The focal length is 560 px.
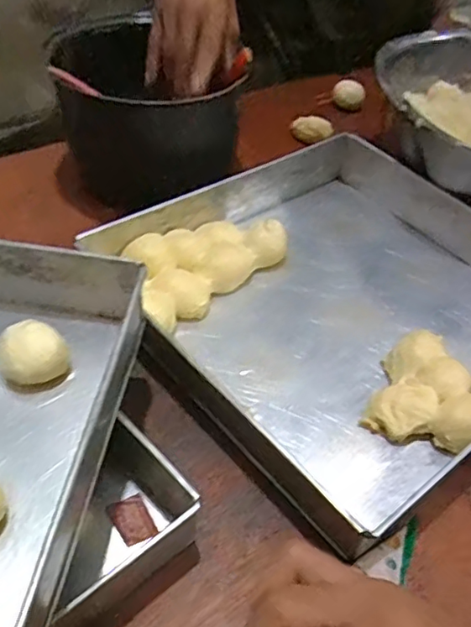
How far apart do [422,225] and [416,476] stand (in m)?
0.382

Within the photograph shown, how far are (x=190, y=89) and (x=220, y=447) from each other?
413 mm

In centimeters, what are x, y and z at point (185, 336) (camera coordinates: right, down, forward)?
(-5.1, 2.6, 58.2)

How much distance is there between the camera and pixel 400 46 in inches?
34.41

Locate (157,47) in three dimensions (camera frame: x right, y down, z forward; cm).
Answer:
(-8.7, -30.0, 71.1)

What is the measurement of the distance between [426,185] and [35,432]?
558 mm

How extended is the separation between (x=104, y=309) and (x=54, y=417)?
112 mm

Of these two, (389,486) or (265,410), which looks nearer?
(389,486)

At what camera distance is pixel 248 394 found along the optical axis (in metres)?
0.538

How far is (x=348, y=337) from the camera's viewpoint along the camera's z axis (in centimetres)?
61.4

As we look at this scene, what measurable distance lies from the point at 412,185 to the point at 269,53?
532 millimetres

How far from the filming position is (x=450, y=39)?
2.826ft

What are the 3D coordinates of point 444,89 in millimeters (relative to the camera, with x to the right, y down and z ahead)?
(333, -348, 933)

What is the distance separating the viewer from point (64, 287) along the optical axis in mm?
498

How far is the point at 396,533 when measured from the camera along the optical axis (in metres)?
0.436

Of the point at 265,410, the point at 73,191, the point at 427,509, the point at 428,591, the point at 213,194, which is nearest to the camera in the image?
the point at 428,591

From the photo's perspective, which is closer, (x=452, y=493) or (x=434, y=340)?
(x=452, y=493)

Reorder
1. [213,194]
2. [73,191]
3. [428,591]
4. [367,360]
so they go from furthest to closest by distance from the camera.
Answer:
[73,191] → [213,194] → [367,360] → [428,591]

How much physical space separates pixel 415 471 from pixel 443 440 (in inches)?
1.55

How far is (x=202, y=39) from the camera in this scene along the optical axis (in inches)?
26.65

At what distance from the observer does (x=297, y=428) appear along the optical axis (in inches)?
20.08

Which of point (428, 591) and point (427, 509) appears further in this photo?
point (427, 509)

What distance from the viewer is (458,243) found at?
70.8 centimetres
